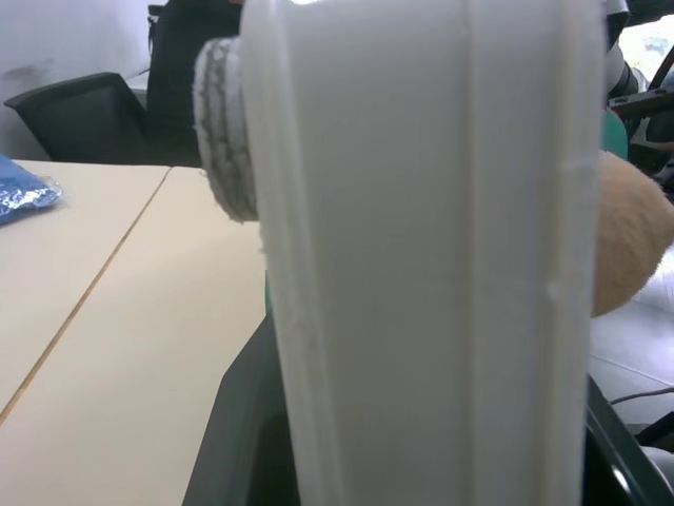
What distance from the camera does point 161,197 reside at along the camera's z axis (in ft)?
1.72

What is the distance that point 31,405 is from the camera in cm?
28.0

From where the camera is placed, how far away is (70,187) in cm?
50.9

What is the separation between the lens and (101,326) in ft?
1.12

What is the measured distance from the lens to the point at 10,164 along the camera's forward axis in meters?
0.47

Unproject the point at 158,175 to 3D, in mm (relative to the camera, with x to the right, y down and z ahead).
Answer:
(-241, -107, 558)

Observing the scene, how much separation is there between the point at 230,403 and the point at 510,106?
59 mm

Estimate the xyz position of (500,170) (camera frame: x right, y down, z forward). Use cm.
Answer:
(2.2, -1.1, 5.6)

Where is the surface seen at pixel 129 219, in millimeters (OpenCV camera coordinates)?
(-237, -40, 470)

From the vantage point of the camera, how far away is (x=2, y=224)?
43.2cm

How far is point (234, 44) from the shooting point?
0.06 metres

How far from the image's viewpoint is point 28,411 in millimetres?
276

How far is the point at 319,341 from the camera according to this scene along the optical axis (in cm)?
6.0
